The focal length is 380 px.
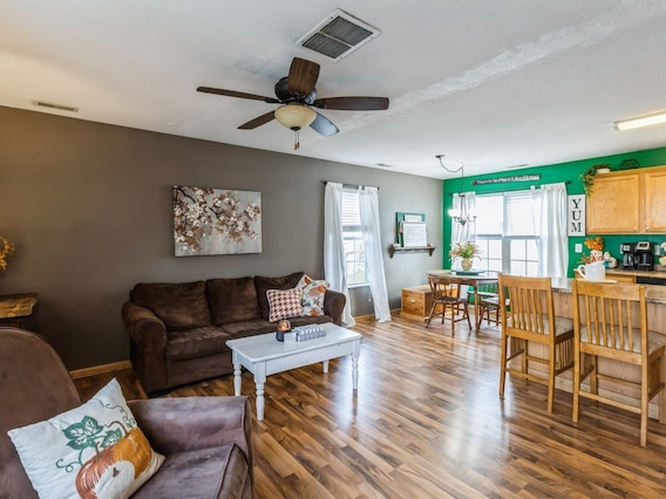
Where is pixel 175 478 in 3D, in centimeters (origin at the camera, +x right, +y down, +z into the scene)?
(-60, 87, 143)

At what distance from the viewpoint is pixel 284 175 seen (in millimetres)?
5143

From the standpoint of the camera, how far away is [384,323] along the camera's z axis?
586 centimetres

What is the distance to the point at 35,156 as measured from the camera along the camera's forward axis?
3.51m

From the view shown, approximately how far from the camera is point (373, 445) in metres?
2.46

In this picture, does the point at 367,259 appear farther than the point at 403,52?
Yes

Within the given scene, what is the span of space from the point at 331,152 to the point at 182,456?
424cm

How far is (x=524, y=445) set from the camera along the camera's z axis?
2.44 metres

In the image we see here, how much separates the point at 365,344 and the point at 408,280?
242 centimetres

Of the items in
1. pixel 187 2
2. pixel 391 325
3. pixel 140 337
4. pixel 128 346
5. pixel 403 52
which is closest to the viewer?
pixel 187 2

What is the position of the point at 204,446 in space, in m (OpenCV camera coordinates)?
(-0.56, 0.86, 1.64)

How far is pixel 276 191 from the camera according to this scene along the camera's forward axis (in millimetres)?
5062

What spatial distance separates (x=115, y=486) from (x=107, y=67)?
256cm

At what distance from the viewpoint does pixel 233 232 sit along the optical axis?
462 centimetres

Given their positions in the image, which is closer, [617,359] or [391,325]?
[617,359]

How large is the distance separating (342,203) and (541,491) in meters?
4.47

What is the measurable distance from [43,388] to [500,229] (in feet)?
21.6

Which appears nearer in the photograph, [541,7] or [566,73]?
[541,7]

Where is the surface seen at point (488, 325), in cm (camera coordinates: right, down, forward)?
(237, 115, 570)

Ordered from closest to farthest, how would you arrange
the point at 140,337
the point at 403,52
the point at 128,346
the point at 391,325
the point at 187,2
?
the point at 187,2 → the point at 403,52 → the point at 140,337 → the point at 128,346 → the point at 391,325

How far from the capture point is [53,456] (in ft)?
4.14

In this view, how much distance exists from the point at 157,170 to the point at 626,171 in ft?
18.7

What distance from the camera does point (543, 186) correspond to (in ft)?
19.2
